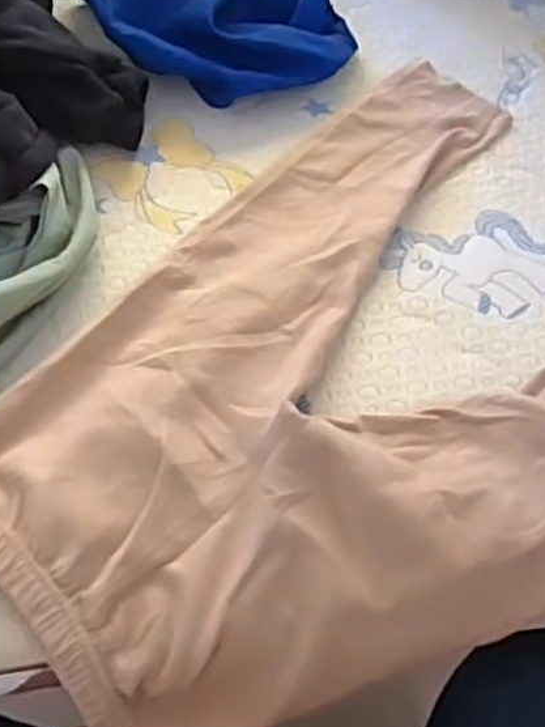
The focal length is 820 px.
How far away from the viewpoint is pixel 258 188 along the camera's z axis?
0.63 m

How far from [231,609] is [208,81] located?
1.388ft

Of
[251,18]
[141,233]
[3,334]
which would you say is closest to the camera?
[3,334]

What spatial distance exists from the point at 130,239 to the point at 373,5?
1.173 feet

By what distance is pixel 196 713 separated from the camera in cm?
47.0

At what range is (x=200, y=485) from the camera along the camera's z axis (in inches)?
19.47

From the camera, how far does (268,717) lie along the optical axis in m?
0.47

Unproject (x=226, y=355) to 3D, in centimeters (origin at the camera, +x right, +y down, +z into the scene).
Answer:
(-3.0, -0.6, 53.7)

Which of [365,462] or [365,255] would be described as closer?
[365,462]

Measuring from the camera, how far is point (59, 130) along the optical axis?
25.03 inches

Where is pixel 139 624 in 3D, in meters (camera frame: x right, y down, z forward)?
(-0.075, 0.145, 0.463)

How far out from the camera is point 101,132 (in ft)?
2.08

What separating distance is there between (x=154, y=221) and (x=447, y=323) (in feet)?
0.76

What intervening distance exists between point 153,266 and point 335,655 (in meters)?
0.29

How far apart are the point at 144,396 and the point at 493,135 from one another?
372 millimetres

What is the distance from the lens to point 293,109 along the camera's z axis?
0.68m

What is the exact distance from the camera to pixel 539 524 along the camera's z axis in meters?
0.48

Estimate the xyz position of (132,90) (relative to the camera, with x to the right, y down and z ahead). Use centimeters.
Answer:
(-10.9, -21.2, 62.9)

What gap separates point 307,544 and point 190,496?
0.247 ft

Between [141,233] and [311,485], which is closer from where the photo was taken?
[311,485]

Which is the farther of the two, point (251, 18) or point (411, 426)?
point (251, 18)

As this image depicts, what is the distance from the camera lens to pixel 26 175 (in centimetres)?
57.3

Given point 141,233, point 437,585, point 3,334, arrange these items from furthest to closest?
point 141,233, point 3,334, point 437,585
